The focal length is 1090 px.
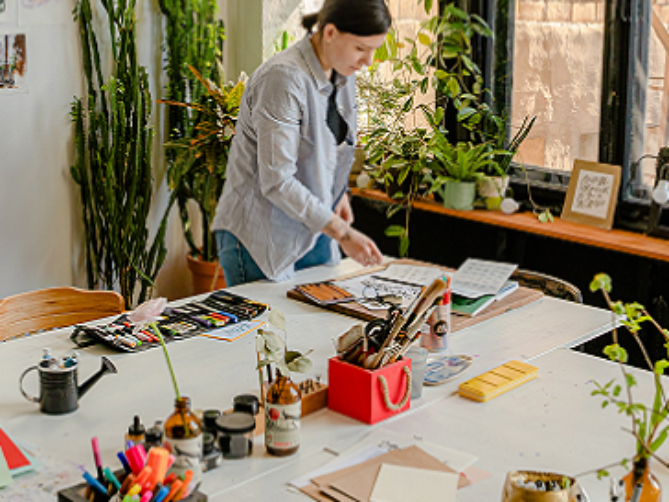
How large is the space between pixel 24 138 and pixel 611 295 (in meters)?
2.27

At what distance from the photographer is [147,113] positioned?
437 cm

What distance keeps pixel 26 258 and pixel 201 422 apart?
247cm

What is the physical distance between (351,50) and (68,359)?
4.56 feet

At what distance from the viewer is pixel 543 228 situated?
4.02 metres

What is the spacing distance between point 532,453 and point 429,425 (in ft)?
0.74

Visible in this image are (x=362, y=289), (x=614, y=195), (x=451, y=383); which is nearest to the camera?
(x=451, y=383)

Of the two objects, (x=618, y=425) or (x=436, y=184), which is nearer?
(x=618, y=425)

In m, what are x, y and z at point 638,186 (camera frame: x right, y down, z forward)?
(1.14, -0.24, 4.08)

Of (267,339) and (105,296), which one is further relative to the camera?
(105,296)

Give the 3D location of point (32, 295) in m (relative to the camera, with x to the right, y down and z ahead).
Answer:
(-0.84, 0.12, 3.03)

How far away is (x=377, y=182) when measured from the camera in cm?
463

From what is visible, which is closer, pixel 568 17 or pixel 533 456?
pixel 533 456

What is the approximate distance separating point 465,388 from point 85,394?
2.70 feet

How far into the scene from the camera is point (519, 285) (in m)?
3.29

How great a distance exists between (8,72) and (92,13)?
1.39 feet

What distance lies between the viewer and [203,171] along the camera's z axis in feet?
14.5

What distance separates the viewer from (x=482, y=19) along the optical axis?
4408 mm

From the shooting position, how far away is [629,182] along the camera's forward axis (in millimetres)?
4072

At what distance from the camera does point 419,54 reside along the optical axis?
15.1ft

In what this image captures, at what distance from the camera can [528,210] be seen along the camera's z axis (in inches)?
170

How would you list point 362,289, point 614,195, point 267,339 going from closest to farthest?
point 267,339 → point 362,289 → point 614,195

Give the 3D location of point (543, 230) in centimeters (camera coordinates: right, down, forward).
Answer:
(77, -7, 401)
